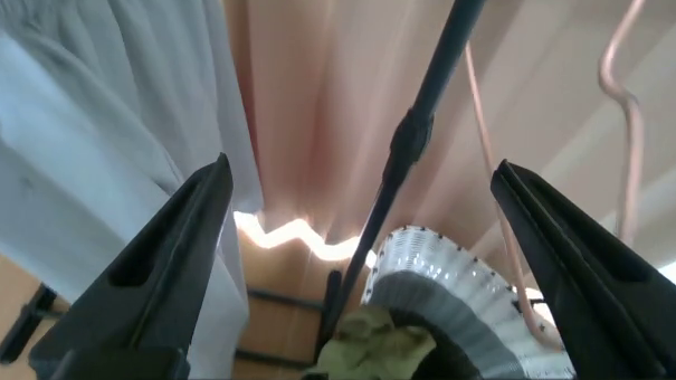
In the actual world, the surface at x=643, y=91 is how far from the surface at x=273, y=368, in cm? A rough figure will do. The direct distance between the surface at x=643, y=91 and the surface at x=273, y=368 works out to 94 cm.
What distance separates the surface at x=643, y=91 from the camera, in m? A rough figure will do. Measured from the camera, the surface at x=643, y=91 is 0.59 m away.
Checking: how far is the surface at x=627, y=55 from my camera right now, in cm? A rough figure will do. The camera sees the surface at x=627, y=55 at a depth of 55 cm.
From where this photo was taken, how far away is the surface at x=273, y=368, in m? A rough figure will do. The surface at x=273, y=368 is at a depth of 0.88 m.
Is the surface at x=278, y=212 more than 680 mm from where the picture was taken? Yep.
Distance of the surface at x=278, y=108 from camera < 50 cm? Nope.
